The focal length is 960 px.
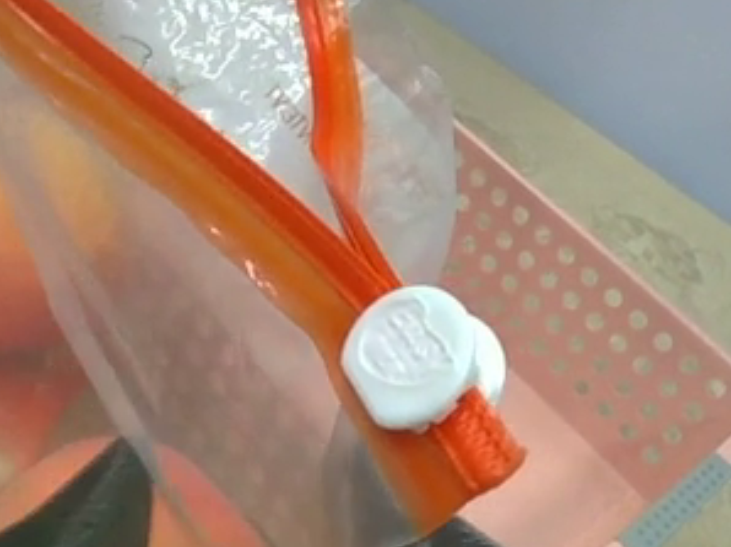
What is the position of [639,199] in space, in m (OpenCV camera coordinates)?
(0.196, -0.053, 0.703)

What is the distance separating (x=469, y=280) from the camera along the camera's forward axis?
49.2 centimetres

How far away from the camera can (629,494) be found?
0.451m

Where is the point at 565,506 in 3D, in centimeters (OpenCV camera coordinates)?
(8.9, 10.4, 42.9)

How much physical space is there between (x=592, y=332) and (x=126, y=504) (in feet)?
1.185

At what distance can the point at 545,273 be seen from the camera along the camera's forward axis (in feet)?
1.526

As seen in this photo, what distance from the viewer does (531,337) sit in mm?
476

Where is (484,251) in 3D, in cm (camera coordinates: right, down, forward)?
(5.9, -1.1, 48.4)

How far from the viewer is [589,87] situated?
31.38 inches

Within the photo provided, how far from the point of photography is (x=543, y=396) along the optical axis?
0.477 metres

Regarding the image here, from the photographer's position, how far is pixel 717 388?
1.383 feet

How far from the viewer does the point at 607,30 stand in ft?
2.544

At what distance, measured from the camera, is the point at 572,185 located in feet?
2.227
